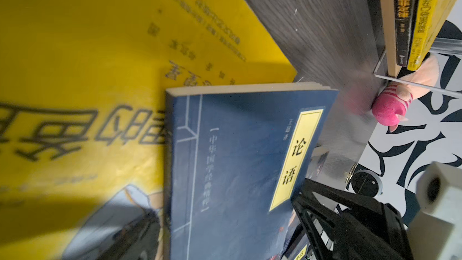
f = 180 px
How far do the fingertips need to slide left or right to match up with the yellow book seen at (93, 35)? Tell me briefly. Roughly 41 millimeters to the left.
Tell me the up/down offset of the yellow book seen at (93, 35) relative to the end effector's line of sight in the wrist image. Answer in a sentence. Moving 84 millimeters up aligns it.
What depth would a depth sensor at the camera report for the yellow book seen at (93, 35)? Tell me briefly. Estimated at 51 millimeters.
